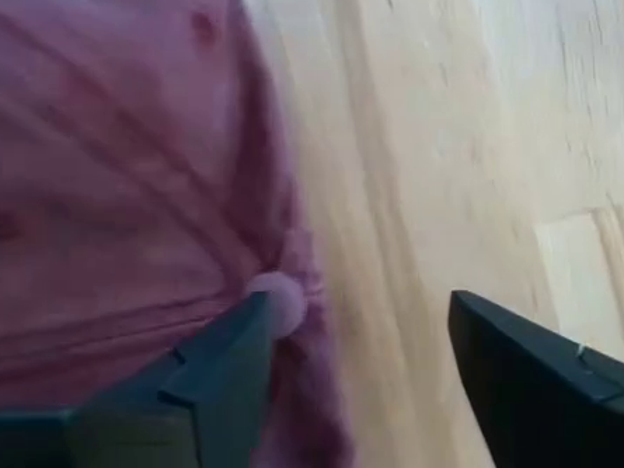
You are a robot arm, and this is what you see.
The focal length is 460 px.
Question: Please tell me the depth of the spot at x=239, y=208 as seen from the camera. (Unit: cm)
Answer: 13.6

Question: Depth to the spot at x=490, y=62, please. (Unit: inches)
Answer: 5.4

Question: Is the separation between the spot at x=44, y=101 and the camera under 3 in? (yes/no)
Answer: No.

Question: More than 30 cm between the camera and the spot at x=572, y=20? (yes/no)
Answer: No.

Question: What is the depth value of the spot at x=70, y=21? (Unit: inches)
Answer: 5.3

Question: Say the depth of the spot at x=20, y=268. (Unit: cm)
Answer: 13.3

